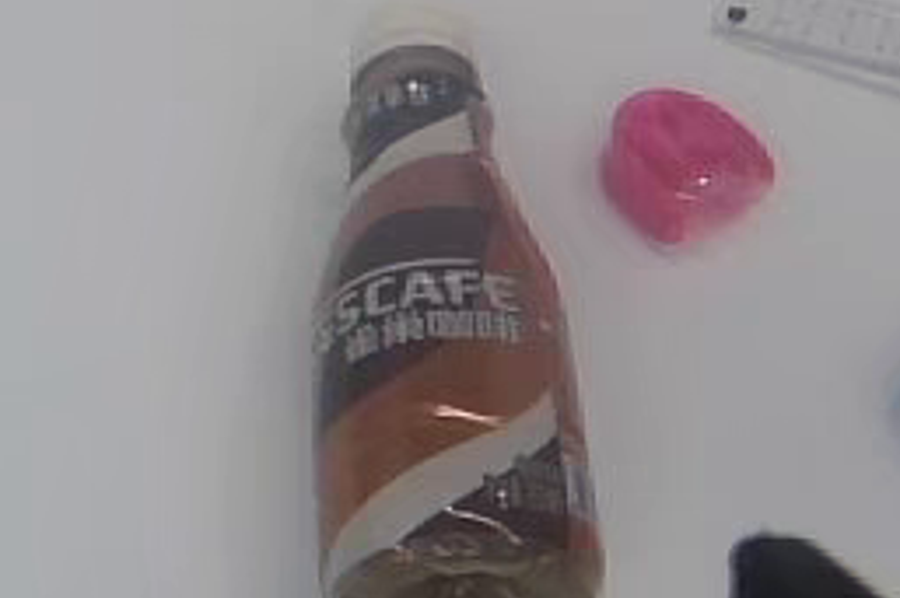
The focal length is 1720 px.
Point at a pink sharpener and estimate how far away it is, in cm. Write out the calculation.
Pixel: (688, 166)
Endpoints: (620, 107), (732, 218)
Span in the image = sqrt((732 - 620)**2 + (218 - 107)**2) = 158 px
Physical span ~ 4.1 cm
Depth = focal length * physical span / span in the image = 1720 * 4.1 / 158 = 44.6 cm
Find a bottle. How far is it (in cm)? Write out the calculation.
Pixel: (453, 463)
Endpoints: (316, 348), (564, 333)
Span in the image = sqrt((564 - 316)**2 + (348 - 333)**2) = 248 px
Physical span ~ 5.3 cm
Depth = focal length * physical span / span in the image = 1720 * 5.3 / 248 = 36.8 cm
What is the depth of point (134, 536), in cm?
38.8
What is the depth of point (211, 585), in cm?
38.2
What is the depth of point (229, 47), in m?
0.483
